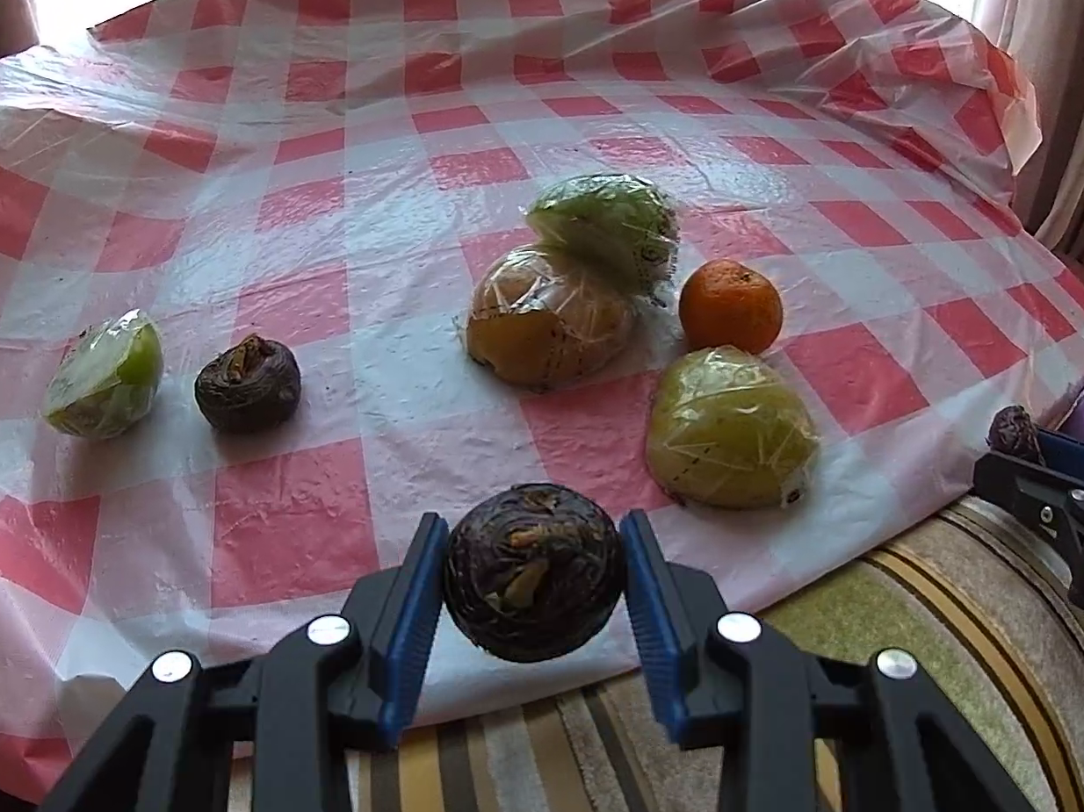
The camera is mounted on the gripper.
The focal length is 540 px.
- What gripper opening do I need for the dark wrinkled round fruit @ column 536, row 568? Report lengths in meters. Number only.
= 0.038
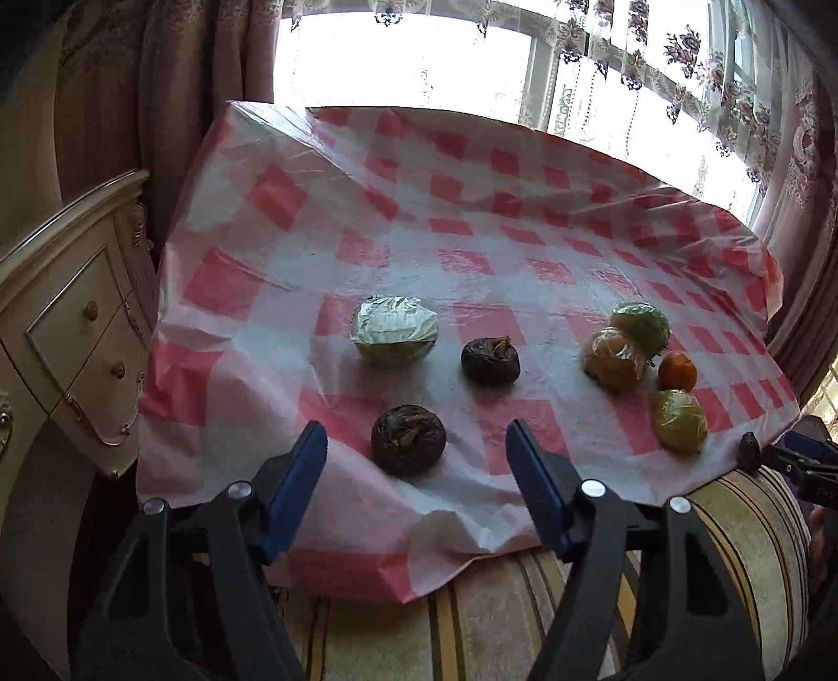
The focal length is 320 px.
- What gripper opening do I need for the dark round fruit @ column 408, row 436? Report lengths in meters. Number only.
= 0.039
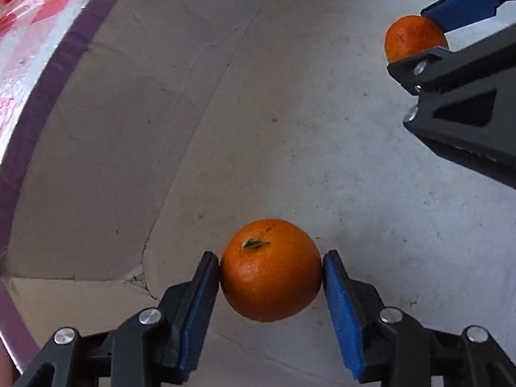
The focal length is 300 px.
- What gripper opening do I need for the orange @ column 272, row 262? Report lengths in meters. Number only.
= 0.038
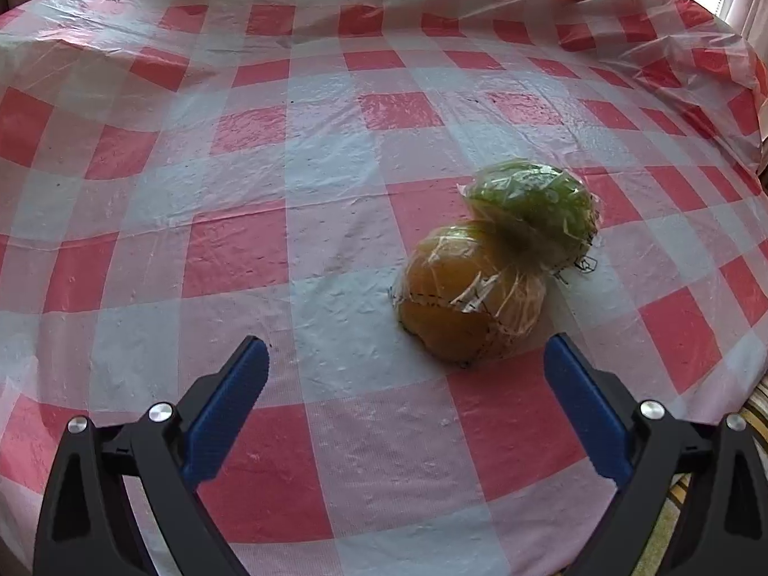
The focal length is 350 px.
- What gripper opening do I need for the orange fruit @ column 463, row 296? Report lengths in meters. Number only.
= 0.055
